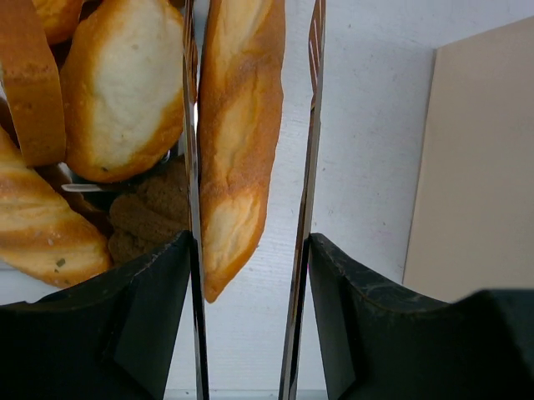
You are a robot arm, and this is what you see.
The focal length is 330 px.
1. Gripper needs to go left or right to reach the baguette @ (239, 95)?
left
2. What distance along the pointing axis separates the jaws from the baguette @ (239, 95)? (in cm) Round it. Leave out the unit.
13
